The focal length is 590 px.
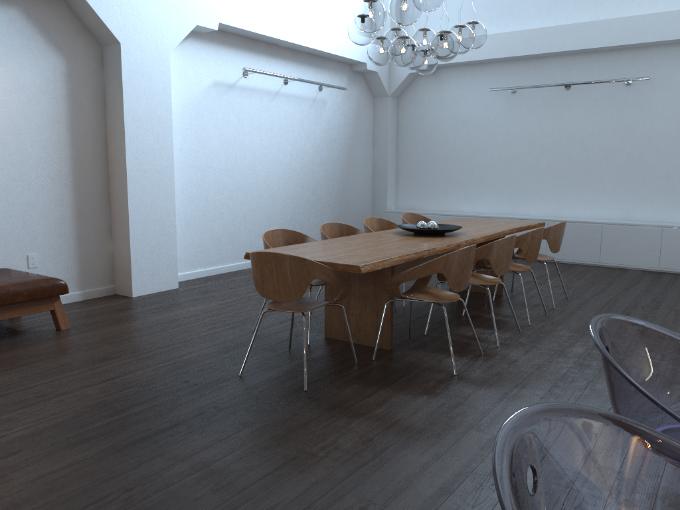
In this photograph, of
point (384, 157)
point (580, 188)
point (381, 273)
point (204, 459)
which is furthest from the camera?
point (384, 157)

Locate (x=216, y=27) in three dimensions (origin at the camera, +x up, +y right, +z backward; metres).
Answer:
(2.60, -1.42, -6.74)

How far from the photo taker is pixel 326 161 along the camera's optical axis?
30.1 feet

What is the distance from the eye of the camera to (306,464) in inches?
106

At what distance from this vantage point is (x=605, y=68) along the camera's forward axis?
8.30 meters

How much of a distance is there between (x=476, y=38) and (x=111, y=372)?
390 cm

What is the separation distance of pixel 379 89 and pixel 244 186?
3471mm

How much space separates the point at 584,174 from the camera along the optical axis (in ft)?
28.3

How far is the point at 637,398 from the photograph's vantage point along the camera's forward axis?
3.57 ft

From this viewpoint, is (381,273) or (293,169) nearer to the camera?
(381,273)

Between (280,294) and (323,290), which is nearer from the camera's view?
(280,294)

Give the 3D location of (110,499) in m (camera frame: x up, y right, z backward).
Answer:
(-1.00, -0.94, -2.40)

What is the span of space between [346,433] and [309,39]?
6.42m

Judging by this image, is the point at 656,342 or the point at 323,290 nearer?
the point at 656,342

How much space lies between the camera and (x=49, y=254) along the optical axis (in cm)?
567

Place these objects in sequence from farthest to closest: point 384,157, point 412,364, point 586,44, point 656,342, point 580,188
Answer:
point 384,157
point 580,188
point 586,44
point 412,364
point 656,342

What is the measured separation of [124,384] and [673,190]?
24.6 ft

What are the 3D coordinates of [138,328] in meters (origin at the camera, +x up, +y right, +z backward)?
(-0.62, -1.70, -4.95)

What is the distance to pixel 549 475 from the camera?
0.81 m

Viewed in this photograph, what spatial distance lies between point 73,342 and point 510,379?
3251 millimetres

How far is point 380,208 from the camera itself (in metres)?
10.3

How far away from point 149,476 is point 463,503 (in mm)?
1352

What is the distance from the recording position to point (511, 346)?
4.49 meters
